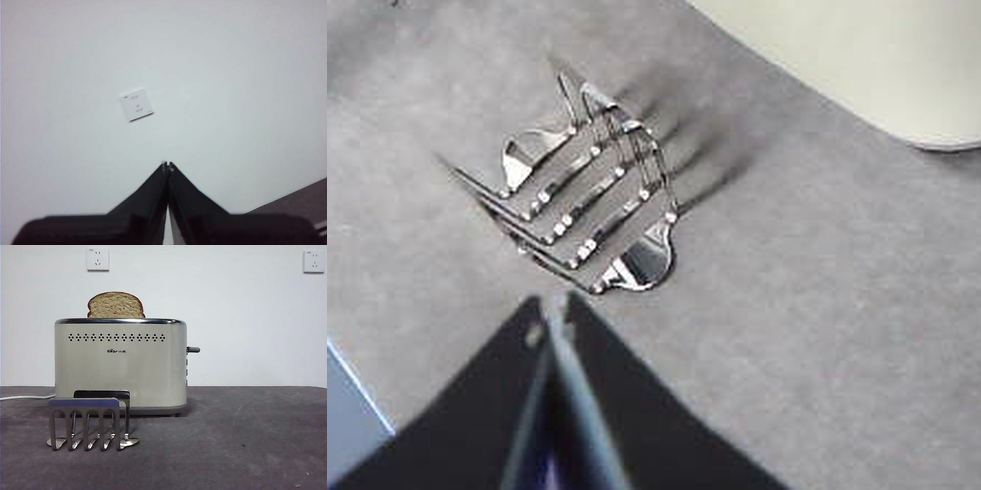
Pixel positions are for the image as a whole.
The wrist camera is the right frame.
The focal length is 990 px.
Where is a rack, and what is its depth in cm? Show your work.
Pixel: (585, 185)
Opposite edges: (526, 251), (656, 129)
Apparent span = sqrt((656 - 526)**2 + (251 - 129)**2) = 178 px
True span ~ 8.7 cm
Distance = focal length * true span / apparent span = 990 * 8.7 / 178 = 48.4 cm
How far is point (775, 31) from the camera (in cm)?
42.4
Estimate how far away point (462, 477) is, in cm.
8.4
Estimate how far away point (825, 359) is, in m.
0.402
